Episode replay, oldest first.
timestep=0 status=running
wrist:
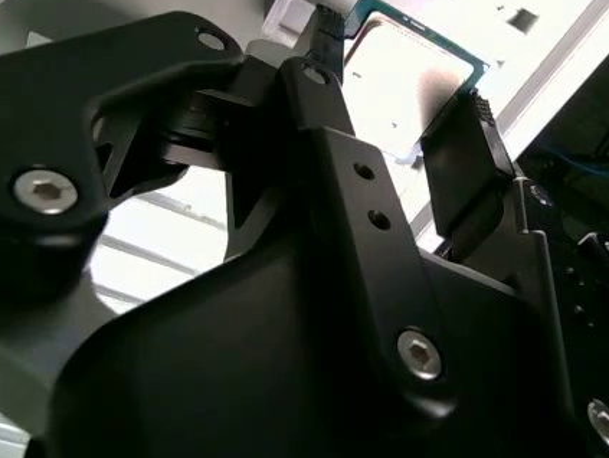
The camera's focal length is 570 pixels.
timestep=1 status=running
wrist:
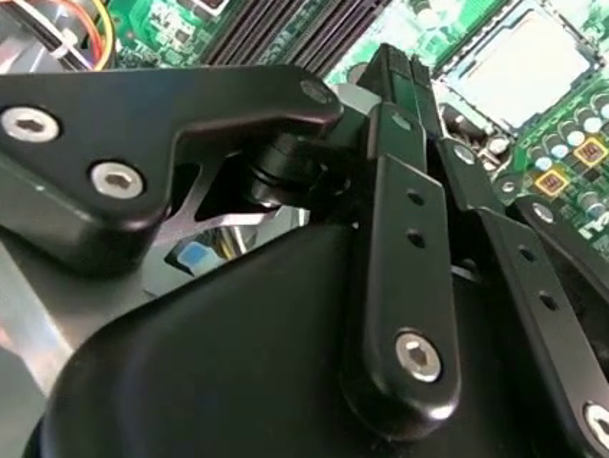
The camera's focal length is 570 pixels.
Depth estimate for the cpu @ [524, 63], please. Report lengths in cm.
17.9 centimeters.
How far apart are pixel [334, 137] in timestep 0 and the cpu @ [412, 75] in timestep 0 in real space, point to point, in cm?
6.2 centimeters.
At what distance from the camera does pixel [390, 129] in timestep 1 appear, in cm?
11.8 centimeters.
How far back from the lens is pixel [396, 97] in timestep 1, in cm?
14.7 centimeters.
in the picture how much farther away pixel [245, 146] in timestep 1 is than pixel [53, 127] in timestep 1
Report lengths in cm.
3.5 centimeters.
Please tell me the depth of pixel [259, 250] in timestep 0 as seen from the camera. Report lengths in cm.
8.3 centimeters.
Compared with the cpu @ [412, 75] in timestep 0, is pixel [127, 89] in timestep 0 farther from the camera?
No.
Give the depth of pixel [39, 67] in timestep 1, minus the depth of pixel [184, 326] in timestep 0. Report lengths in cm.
10.4 centimeters.
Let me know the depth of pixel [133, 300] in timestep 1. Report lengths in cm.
7.7 centimeters.
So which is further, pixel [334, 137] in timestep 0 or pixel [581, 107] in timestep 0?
Pixel [581, 107] in timestep 0.
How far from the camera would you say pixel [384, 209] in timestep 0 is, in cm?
8.7 centimeters.
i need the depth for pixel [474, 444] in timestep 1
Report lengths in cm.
7.1 centimeters.
